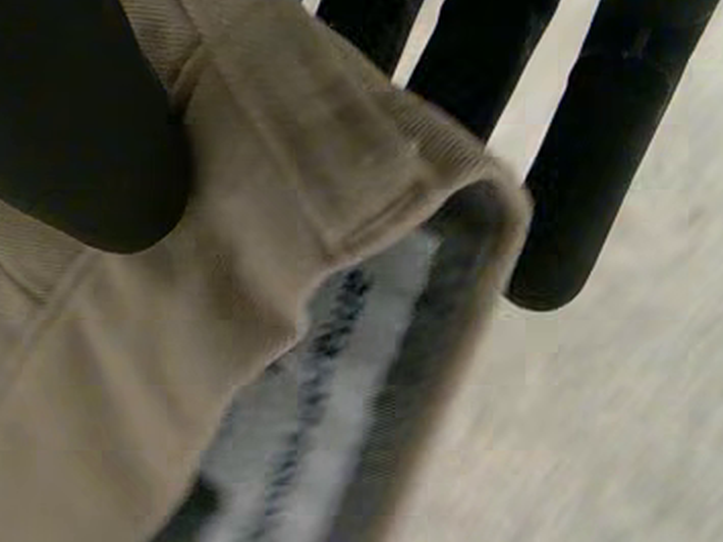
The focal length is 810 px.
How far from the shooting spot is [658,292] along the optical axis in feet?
2.106

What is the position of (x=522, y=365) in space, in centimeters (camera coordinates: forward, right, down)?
(64.6, 12.5, 7.5)

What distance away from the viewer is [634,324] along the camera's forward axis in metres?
0.642

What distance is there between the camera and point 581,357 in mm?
643

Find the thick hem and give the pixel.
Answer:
(318,145)

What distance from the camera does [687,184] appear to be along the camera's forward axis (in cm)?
64.2

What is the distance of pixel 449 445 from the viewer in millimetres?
647

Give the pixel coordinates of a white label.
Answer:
(298, 451)

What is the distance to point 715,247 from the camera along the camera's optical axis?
25.22 inches

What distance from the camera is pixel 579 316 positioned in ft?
2.119

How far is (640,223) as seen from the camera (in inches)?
25.38
